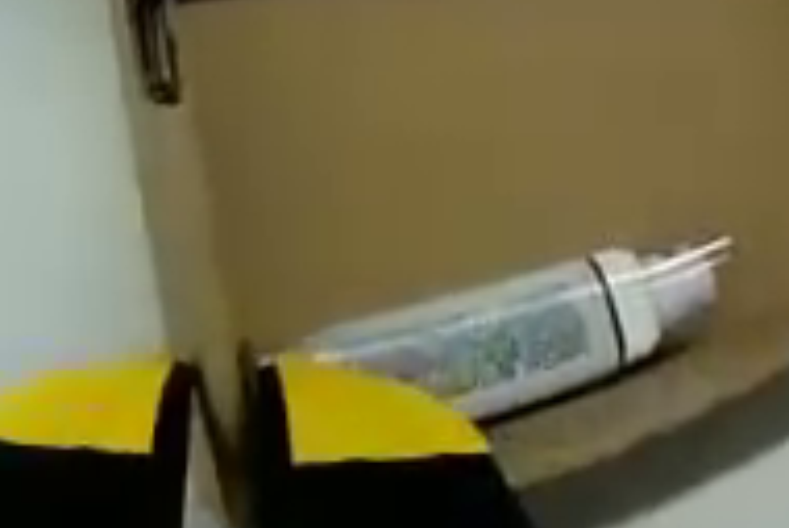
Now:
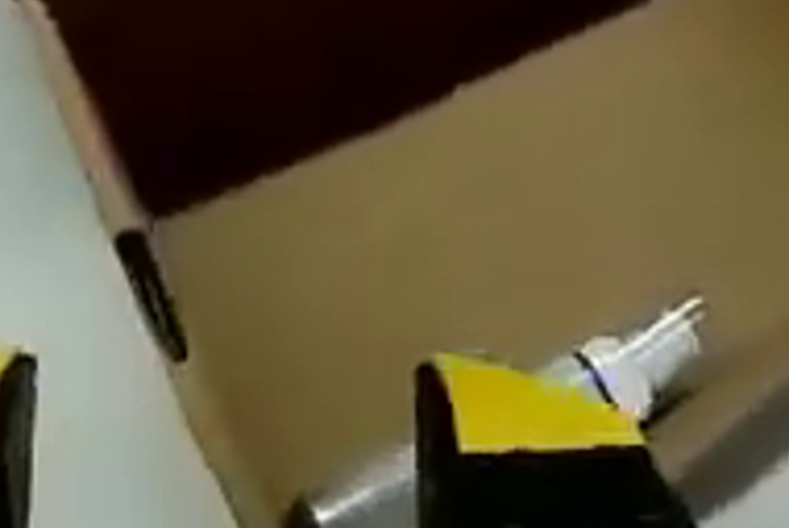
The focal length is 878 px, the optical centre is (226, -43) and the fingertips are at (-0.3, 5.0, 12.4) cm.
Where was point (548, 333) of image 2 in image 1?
[570, 230]
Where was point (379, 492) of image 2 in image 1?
[361, 357]
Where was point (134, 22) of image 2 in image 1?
out of view
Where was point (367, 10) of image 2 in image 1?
out of view
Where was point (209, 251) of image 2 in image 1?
[227, 41]
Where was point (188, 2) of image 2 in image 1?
out of view
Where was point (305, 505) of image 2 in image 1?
[267, 356]
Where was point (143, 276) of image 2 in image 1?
[145, 2]
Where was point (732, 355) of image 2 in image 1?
[741, 317]
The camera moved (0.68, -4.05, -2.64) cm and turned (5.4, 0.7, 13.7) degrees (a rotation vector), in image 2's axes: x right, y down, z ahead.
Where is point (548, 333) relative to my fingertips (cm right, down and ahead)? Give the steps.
Match in image 1: (570, 230)
Lens distortion: too large to triangulate
Estimated depth: about 22.5 cm
Right of the camera: about 9.3 cm
Down from the camera: about 10.8 cm
Offset = (right, down, depth) - fingertips = (9.3, 10.8, 22.5) - (-0.3, 5.0, 12.4) = (9.6, 5.8, 10.1) cm
If I closed now, would that point be between the fingertips? no
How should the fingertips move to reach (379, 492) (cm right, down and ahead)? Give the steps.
Match in image 1: (361, 357)
Lens distortion: too large to triangulate
Estimated depth: about 17.8 cm
Right of the camera: about 3.6 cm
Down from the camera: about 12.7 cm
Offset = (right, down, depth) - fingertips = (3.6, 12.7, 17.8) - (-0.3, 5.0, 12.4) = (3.9, 7.7, 5.4) cm
If I closed now, would that point be between the fingertips? no
